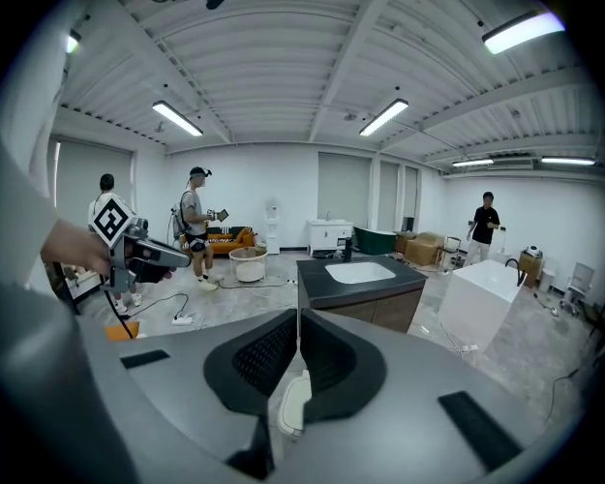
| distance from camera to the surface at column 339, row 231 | 3.28 m |
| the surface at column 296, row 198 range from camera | 3.45 m |
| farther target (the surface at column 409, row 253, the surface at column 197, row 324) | The surface at column 409, row 253 |
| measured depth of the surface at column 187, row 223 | 1.58 m |
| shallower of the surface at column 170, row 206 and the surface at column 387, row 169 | The surface at column 170, row 206 |
